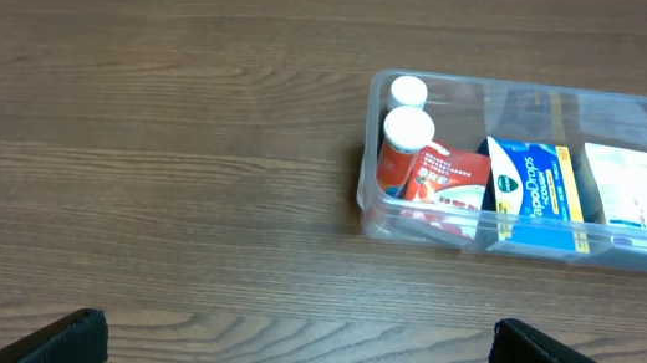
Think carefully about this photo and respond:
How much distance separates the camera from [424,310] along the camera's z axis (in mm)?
362

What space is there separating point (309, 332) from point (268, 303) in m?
0.043

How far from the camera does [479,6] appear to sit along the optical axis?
1.826 feet

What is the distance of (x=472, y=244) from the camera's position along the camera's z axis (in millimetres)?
364

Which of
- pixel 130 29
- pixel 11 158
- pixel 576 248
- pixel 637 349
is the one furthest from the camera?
pixel 130 29

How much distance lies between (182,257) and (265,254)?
77mm

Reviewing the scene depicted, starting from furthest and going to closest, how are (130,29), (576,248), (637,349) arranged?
1. (130,29)
2. (637,349)
3. (576,248)

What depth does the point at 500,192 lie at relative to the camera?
383 mm

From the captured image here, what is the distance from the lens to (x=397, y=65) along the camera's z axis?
496 millimetres

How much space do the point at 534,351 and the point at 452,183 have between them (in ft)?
1.024

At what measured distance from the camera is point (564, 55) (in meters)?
0.526

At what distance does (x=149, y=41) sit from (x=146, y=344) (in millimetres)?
351

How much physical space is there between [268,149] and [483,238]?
0.731 feet

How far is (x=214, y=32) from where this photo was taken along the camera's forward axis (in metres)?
0.497

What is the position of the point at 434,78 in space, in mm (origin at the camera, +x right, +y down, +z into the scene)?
(96, -88, 357)

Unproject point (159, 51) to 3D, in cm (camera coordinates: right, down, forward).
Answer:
(-19.7, -15.6, 47.7)

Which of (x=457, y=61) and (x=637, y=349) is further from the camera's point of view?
(x=457, y=61)

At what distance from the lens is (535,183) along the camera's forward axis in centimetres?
39.2

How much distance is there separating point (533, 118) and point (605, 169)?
84 mm

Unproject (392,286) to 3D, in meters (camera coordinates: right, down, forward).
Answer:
(0.062, 0.096, 0.370)

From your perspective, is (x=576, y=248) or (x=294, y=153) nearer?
(x=576, y=248)

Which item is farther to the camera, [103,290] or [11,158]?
[11,158]

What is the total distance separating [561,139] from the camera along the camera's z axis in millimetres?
412
